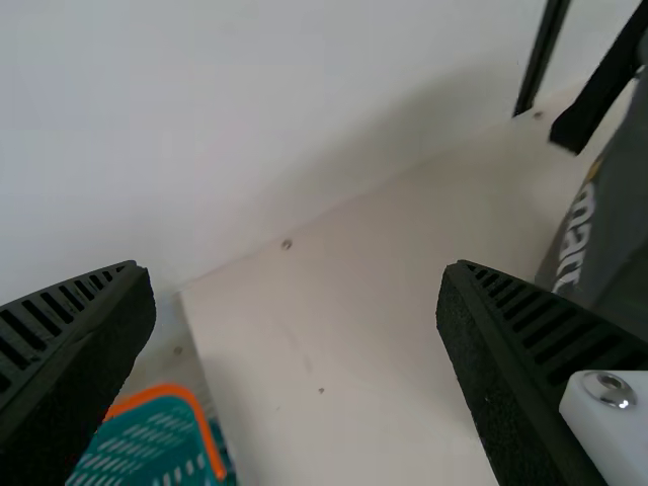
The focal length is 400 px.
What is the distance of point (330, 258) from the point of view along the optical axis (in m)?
0.55

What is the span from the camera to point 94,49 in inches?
11.75

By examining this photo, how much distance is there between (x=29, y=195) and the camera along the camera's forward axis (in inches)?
14.39

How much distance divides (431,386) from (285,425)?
0.18 m

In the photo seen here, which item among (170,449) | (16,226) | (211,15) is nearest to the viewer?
(211,15)

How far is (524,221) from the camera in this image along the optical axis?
20.78 inches

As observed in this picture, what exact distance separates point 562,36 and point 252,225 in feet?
1.59

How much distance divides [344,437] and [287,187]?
306mm

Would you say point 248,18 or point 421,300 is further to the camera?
point 421,300

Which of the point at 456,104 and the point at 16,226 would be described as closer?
the point at 16,226

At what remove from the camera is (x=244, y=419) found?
0.47 metres

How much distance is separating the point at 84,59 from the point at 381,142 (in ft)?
1.12

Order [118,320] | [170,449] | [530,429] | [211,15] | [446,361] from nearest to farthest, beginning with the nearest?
[530,429]
[118,320]
[211,15]
[446,361]
[170,449]

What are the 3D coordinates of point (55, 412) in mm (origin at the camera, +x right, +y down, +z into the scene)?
(-49, 32, 71)

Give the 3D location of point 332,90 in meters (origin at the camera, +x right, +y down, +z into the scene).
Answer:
(0.009, -0.157, 0.424)

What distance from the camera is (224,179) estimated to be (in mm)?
453

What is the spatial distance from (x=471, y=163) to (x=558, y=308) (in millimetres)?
540

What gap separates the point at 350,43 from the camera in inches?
15.36

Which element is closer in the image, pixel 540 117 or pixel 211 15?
pixel 211 15

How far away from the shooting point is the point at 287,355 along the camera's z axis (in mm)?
496

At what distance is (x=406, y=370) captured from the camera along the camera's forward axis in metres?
0.47

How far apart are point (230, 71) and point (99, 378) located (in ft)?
1.08

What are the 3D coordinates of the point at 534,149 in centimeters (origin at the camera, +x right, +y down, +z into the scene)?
(31.0, -12.9, 57.8)
